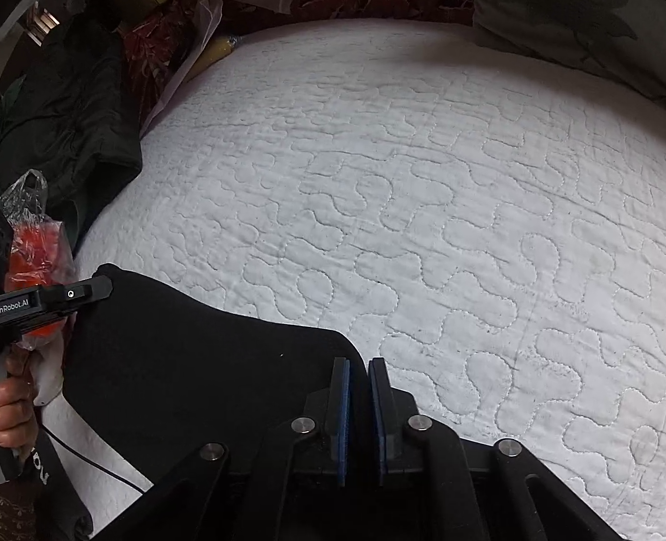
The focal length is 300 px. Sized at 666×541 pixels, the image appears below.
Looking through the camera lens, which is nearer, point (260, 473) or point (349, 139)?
point (260, 473)

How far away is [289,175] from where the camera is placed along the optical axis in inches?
7.66

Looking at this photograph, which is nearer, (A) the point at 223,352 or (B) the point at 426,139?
(A) the point at 223,352

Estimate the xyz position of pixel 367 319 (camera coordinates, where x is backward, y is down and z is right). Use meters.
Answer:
(-0.137, 0.023, 0.016)

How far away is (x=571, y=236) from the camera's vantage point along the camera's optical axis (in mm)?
113

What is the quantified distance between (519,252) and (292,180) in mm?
146

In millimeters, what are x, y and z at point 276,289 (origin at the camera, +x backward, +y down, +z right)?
(-162, 10, -31)

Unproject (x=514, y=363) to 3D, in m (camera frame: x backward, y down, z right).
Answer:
(-0.105, 0.039, 0.078)

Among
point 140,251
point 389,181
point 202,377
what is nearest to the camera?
point 202,377

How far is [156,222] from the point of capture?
24.0 cm

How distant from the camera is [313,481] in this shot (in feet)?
0.198

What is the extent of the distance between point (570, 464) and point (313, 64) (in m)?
0.384

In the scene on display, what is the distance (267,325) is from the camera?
14.6 centimetres

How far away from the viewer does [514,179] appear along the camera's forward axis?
13.6 cm

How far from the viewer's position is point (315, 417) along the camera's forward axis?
3.19 inches

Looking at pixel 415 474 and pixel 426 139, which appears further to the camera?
pixel 426 139

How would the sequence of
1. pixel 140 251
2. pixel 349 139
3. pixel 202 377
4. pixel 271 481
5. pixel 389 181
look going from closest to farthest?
pixel 271 481
pixel 202 377
pixel 389 181
pixel 349 139
pixel 140 251

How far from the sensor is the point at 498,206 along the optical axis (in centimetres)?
13.4

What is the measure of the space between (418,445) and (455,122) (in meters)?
0.186

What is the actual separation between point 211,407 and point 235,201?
0.465 feet

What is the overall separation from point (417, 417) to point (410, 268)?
78mm

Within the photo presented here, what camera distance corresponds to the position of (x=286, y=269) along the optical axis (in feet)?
0.540

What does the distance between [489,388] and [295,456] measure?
86 millimetres
